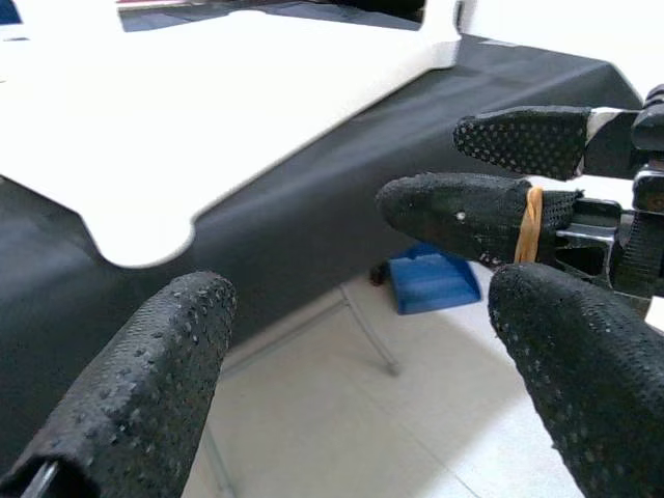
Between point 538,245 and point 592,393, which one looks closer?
point 592,393

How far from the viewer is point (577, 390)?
71 mm

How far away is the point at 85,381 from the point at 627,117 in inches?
7.33

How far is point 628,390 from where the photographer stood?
61 millimetres

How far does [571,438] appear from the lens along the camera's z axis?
2.86 inches

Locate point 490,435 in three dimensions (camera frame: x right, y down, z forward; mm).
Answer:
(344, 412, 933)

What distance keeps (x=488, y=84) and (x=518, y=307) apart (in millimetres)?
445

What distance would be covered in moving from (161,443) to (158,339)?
0.051ft

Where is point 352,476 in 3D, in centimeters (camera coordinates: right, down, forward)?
(3.3, 47.3, 87.5)

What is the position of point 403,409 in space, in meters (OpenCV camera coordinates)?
(0.154, 0.367, 0.970)

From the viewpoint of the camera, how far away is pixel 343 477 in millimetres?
872

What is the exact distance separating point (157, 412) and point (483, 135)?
182mm

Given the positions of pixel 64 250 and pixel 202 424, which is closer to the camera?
pixel 202 424

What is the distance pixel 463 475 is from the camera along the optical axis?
34.66 inches

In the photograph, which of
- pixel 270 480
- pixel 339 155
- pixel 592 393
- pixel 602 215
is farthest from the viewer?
pixel 270 480

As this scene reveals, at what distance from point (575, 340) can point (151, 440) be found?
2.79 inches

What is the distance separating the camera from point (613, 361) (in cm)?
6.5

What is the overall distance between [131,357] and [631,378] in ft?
0.247

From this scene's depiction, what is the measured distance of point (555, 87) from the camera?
47.0cm

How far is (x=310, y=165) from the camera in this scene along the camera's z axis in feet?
1.006

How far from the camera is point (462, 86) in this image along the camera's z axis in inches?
18.05

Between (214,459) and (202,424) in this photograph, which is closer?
(202,424)

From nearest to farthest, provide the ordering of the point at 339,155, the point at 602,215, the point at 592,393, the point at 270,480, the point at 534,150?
the point at 592,393
the point at 602,215
the point at 534,150
the point at 339,155
the point at 270,480
